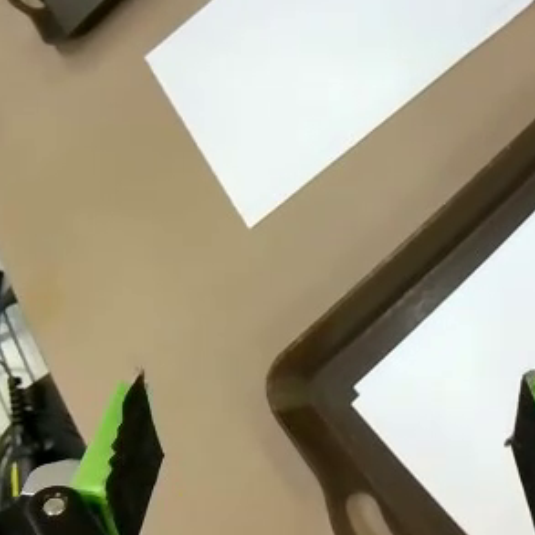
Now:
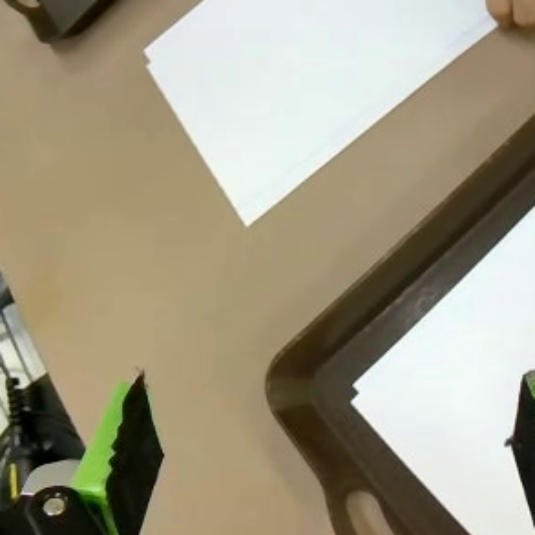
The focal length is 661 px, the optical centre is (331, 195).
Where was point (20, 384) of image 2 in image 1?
[23, 383]
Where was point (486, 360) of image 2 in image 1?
[487, 363]
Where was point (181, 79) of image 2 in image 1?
[185, 81]
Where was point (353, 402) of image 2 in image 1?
[354, 404]
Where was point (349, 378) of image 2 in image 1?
[350, 380]
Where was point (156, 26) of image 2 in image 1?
[160, 28]
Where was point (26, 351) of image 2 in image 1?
[28, 350]
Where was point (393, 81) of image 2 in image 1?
[396, 84]
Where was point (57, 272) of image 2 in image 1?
[60, 273]
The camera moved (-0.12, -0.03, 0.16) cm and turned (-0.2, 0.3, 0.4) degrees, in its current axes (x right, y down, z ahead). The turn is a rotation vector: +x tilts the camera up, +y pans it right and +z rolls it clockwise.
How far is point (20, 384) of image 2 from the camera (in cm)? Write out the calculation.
In image 1: (23, 383)
Lens distortion: too large to triangulate
Depth by eye ≈ 70.7 cm
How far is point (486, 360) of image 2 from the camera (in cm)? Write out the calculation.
In image 1: (487, 363)
Lens distortion: too large to triangulate
Depth by eye ≈ 40.4 cm
